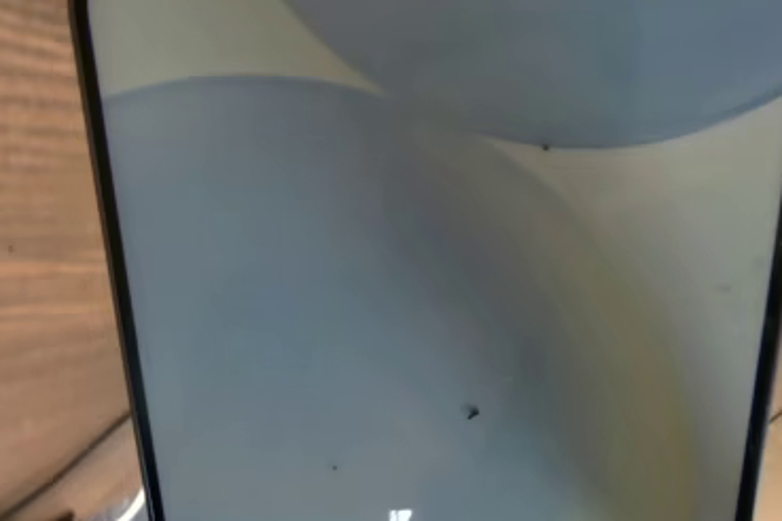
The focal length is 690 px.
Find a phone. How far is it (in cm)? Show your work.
Pixel: (452, 142)
Edges: (119, 321), (778, 321)
Size in the image = 778 - 119 = 659 px
Real size ≈ 7.1 cm
Distance = focal length * real size / size in the image = 690 * 7.1 / 659 = 7.4 cm
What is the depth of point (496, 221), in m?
0.071
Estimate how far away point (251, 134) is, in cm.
6.9
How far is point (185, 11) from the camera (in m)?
0.065
